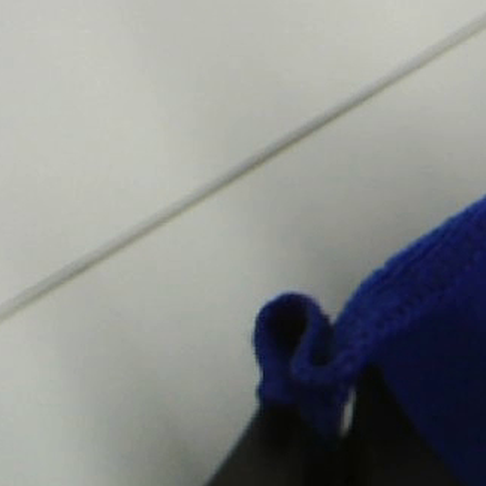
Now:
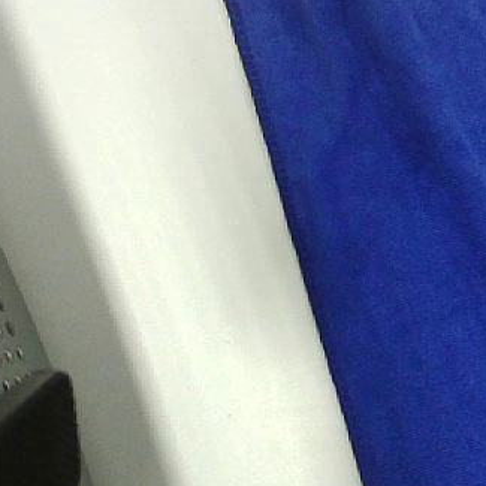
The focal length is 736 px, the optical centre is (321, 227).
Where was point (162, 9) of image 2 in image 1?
[49, 421]
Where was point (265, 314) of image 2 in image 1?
out of view
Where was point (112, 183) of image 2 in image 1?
out of view
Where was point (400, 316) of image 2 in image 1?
out of view
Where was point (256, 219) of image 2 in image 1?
out of view
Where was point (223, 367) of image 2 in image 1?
out of view
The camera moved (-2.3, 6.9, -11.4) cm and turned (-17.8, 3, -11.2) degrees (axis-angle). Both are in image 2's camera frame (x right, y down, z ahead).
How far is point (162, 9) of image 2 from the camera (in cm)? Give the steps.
Same point in image 1: (49, 421)
Lens distortion: small
With the camera's turn undone = (49, 421) rotated by (17.8, -3, 11.2) degrees = (0, 131)
Shift in x = 0 - 162 = -162 px
Pixels from centre = 0 - 321 = -321 px
Depth = (focal length * move right - pixels from centre * move ahead) / shift = (736 * (-2.3) - (-321) * (-11.4)) / (-162) = (-1692.8 - 3659.4) / (-162) = -5352.2 / (-162) = 33.0 cm
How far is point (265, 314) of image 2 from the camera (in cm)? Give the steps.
Same point in image 1: out of view, so can't triangulate
Depth by eye ~ 32.4 cm
